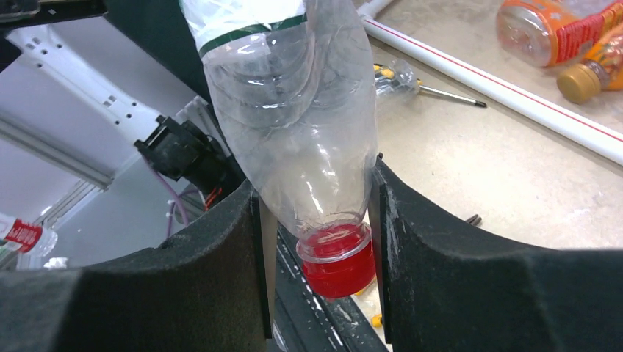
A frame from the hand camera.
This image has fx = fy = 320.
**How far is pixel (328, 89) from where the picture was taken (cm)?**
11.3cm

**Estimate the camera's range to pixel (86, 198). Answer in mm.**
684mm

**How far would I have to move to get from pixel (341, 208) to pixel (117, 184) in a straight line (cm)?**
72.5cm

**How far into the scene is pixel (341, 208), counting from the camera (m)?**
0.120m

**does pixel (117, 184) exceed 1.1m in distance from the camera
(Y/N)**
N

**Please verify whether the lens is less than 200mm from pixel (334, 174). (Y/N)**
Y

